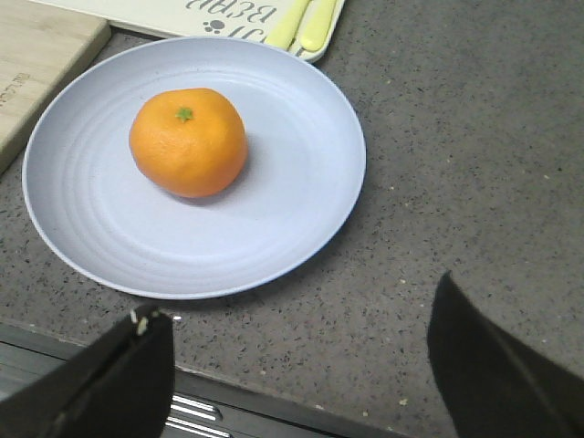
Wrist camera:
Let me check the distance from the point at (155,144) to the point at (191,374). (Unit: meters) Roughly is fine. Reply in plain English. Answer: The real-world distance between the point at (155,144) and the point at (191,374) is approximately 0.14m.
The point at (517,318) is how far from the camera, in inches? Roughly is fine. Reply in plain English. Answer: The point at (517,318) has a depth from the camera of 11in.
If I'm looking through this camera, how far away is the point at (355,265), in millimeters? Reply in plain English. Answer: The distance from the camera to the point at (355,265) is 295mm.
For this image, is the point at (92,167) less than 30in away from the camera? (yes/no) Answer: yes
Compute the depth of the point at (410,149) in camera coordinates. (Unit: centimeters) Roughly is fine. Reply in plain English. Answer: From where the picture was taken, the point at (410,149) is about 35cm away.
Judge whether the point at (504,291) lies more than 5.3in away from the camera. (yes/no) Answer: yes
